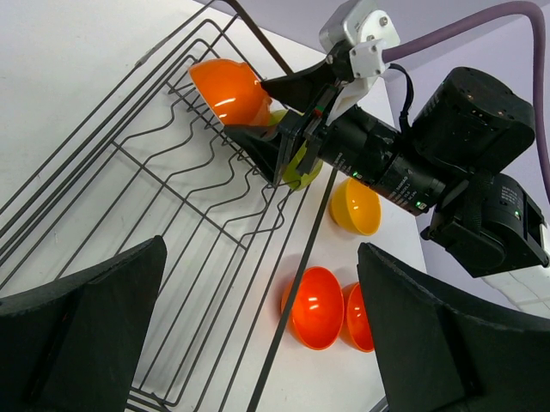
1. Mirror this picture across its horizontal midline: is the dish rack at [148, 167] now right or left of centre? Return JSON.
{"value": "left"}
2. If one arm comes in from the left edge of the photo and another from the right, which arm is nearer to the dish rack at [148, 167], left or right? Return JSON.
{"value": "left"}
